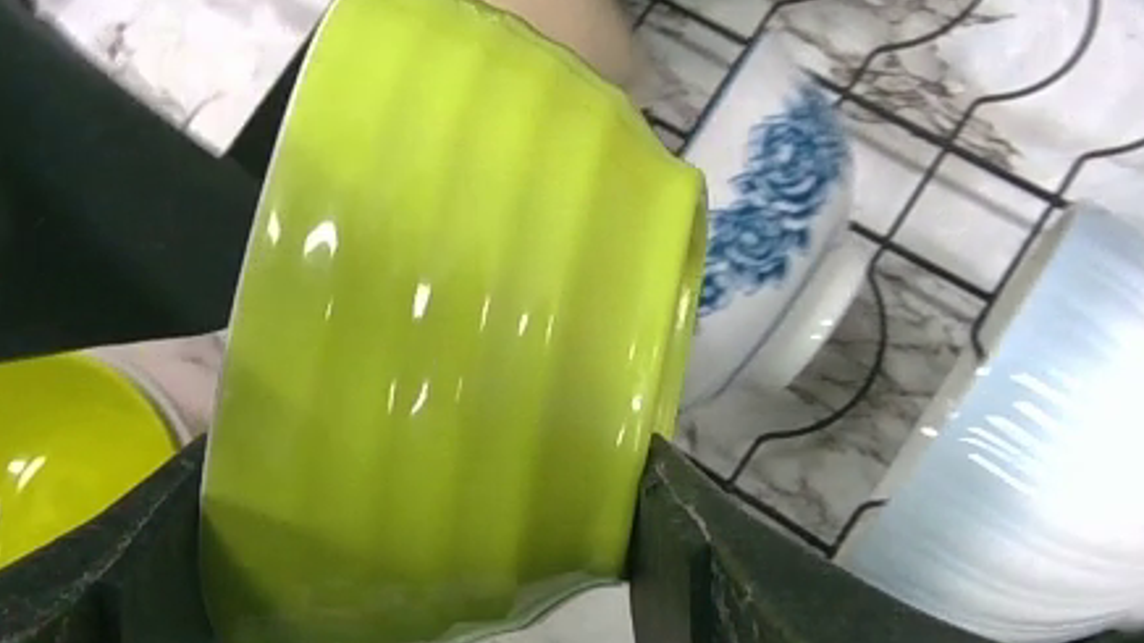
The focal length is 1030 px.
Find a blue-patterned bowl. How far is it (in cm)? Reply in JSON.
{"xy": [770, 211], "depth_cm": 23.7}
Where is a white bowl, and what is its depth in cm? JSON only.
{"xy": [1066, 434], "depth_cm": 20.8}
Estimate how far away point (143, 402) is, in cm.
31.7
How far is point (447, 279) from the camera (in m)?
0.118
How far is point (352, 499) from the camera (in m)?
0.117
